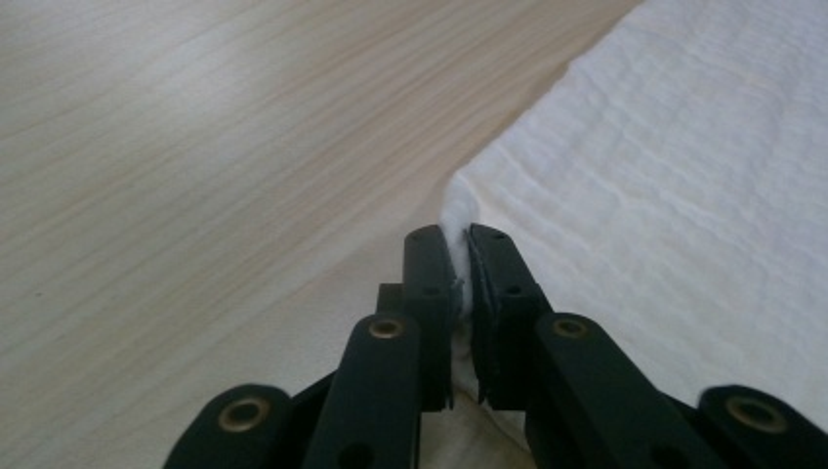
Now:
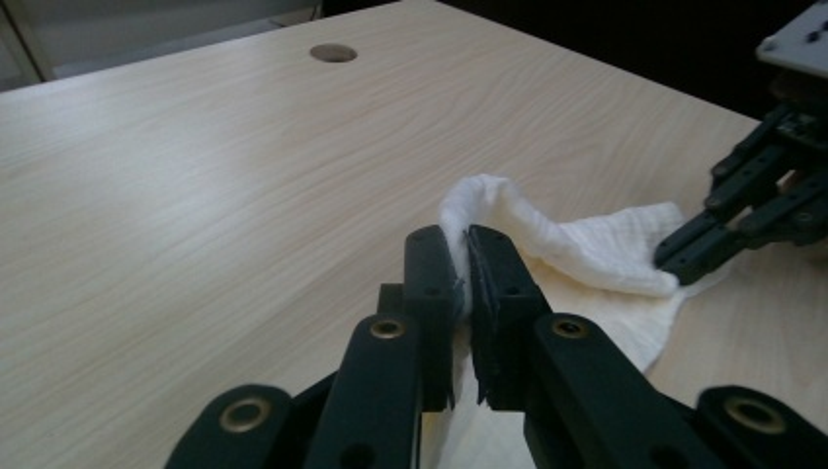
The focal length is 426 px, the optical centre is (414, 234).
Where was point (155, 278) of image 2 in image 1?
[168, 83]
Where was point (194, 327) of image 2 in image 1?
[235, 148]
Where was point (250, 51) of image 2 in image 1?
out of view
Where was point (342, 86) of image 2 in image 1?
out of view
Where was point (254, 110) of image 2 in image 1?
out of view
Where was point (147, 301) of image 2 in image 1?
[161, 114]
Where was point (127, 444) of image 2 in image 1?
[162, 308]
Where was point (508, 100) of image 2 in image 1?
out of view
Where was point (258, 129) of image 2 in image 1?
out of view
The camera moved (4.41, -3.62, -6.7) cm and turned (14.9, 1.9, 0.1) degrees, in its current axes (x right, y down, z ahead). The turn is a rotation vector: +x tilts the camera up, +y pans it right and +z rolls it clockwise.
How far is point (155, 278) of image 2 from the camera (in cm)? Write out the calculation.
Match in image 1: (168, 83)
Lens distortion: small
Corrected for the turn = (168, 83) rotated by (-14.9, -1.9, -0.1) degrees = (163, 198)
Disparity in y = 198 - 278 = -80 px
Pixels from centre = 198 - 234 = -36 px
Depth = (focal length * move down - pixels from centre * move ahead) / disparity = (426 * (-3.62) - (-36) * (-6.7)) / (-80) = (-1542.12 - 241.2) / (-80) = -1783.32 / (-80) = 22.3 cm
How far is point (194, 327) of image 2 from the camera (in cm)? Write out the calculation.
Match in image 1: (235, 148)
Lens distortion: small
Corrected for the turn = (235, 148) rotated by (-14.9, -1.9, -0.1) degrees = (221, 260)
Disparity in y = 260 - 327 = -67 px
Pixels from centre = 260 - 234 = 26 px
Depth = (focal length * move down - pixels from centre * move ahead) / disparity = (426 * (-3.62) - 26 * (-6.7)) / (-67) = (-1542.12 - (-174.2)) / (-67) = -1367.92 / (-67) = 20.4 cm
